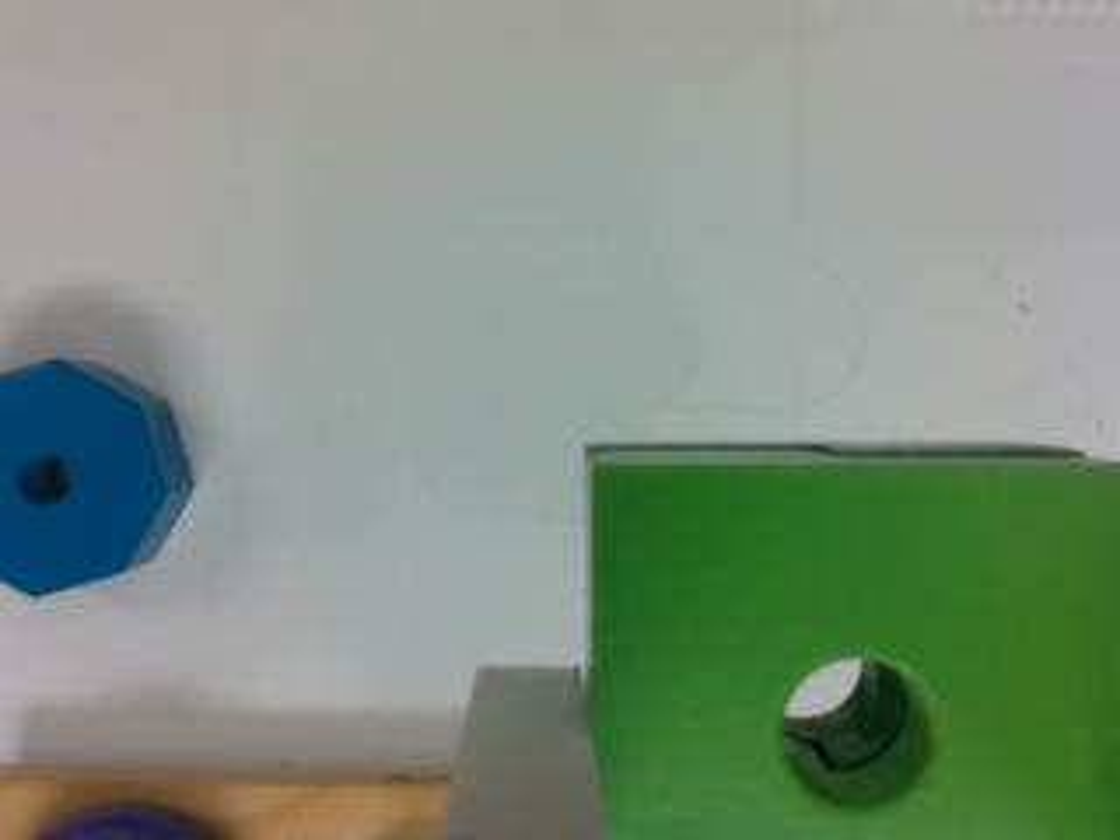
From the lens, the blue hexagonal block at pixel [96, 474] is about 33.7 cm away.
